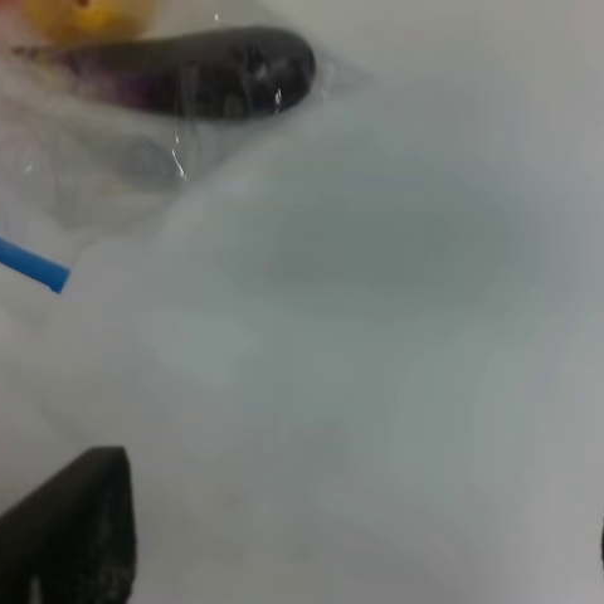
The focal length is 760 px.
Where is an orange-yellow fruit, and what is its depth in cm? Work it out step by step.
Position in the image: (68, 22)
Opposite edges: (32, 22), (149, 22)
Span in the image = 149 - 32 = 117 px
True span ≈ 7.0 cm
Depth = focal length * true span / span in the image = 760 * 7.0 / 117 = 45.5 cm
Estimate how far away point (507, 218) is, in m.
0.415
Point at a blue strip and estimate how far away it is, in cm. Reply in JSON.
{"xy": [54, 276], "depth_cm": 30.2}
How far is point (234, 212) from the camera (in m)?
0.425
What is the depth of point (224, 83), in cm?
43.0
